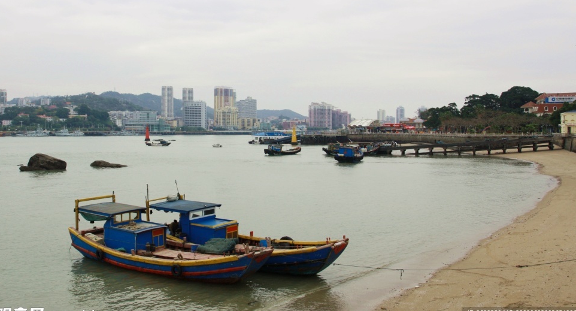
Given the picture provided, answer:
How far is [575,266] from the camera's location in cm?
1300

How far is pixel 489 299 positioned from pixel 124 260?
10.6 metres

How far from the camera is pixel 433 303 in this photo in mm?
11557

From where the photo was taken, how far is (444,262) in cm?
1581

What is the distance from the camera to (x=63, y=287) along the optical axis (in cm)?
1466

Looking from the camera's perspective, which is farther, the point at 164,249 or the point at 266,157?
the point at 266,157

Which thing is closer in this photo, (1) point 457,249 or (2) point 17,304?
(2) point 17,304

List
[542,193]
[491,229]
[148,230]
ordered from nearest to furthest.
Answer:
[148,230], [491,229], [542,193]

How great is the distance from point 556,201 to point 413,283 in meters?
16.0

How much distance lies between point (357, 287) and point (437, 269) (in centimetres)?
288

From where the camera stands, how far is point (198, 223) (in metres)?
15.9

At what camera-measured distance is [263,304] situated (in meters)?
12.8

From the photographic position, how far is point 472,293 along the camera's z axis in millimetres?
11897

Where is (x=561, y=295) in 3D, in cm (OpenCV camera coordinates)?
(628, 322, 1093)

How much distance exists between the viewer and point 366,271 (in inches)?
606

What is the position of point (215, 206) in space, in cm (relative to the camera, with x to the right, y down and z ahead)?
(-250, 177, 1667)

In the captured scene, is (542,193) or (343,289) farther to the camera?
(542,193)

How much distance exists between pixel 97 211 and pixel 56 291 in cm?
286

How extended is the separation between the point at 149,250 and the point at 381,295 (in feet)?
23.8

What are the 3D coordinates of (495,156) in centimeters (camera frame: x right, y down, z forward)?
(2831, 17, 6519)

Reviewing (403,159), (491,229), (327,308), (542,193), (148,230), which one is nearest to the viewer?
(327,308)

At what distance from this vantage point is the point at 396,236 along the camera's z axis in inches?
800

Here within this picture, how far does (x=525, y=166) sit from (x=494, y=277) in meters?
41.5
